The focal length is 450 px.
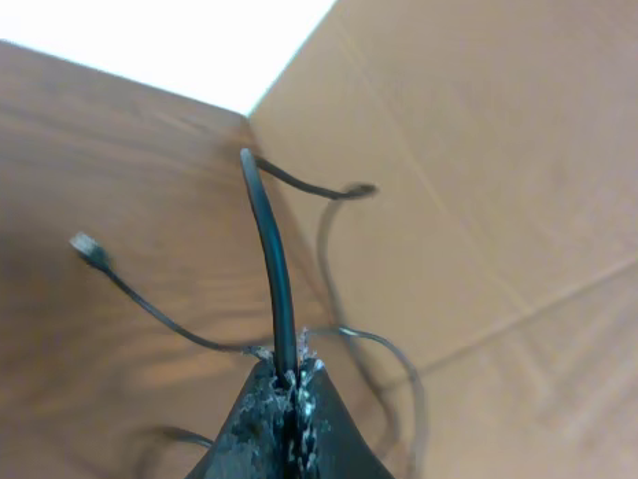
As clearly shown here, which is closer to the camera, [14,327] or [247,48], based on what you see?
[14,327]

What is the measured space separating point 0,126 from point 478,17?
0.429 m

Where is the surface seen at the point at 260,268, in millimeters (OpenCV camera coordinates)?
(-63, 30, 465)

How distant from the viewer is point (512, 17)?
1.325 ft

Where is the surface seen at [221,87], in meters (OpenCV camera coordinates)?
(-0.128, -0.199, 0.571)

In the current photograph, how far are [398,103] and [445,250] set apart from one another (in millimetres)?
161

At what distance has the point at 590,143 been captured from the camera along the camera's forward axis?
1.207 feet

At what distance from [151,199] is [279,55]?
0.904ft

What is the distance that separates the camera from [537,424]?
39.0cm

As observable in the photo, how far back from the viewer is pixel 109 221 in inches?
14.19

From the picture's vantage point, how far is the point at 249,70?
56.7cm

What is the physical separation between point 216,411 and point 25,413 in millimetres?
131

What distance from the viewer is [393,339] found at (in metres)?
0.476

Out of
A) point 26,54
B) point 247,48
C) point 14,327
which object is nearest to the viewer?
point 14,327

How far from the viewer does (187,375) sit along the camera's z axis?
33.1 centimetres

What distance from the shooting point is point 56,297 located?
292mm

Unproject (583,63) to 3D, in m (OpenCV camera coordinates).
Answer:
(0.210, -0.140, 0.371)

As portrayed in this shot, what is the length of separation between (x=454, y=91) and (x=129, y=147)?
32.2 centimetres

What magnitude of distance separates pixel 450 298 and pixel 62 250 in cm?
34.2

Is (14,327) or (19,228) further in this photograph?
(19,228)

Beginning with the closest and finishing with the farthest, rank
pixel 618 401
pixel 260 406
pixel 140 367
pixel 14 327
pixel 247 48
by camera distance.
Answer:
pixel 260 406, pixel 14 327, pixel 140 367, pixel 618 401, pixel 247 48

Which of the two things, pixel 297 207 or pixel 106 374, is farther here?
pixel 297 207

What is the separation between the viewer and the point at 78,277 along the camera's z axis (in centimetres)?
31.2
